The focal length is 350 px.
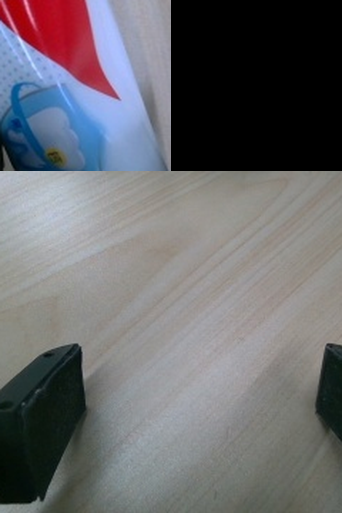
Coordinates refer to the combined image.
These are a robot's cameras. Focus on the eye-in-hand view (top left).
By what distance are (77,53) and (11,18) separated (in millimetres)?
17

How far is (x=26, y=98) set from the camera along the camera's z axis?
8.2 centimetres

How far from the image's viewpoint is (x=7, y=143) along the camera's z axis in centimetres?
7.6

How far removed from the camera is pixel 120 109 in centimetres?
8.8

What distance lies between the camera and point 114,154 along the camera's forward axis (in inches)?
3.34

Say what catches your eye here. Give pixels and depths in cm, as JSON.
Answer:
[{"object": "tube", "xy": [61, 95], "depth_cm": 8.1}]

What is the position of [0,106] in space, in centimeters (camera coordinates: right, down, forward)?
(-1.9, 0.5, 7.6)

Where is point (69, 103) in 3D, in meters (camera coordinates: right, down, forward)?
(-0.004, 0.004, 0.081)

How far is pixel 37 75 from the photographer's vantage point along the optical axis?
81 mm

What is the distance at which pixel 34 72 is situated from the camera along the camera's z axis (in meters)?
0.08

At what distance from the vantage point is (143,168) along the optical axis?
3.49 inches

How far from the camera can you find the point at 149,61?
0.404 feet
